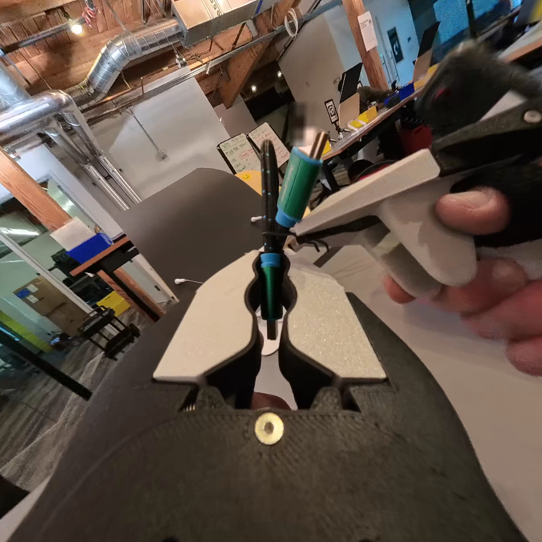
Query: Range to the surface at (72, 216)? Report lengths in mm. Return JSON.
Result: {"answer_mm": 3386}
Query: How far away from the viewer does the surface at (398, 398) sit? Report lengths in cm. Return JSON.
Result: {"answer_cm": 5.8}
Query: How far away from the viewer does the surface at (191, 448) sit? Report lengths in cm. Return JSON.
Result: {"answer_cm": 4.6}
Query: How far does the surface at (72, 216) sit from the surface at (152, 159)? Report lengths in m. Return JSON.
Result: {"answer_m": 1.588}
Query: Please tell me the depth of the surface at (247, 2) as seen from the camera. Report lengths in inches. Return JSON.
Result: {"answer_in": 112.4}
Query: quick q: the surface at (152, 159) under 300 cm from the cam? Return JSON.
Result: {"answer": false}
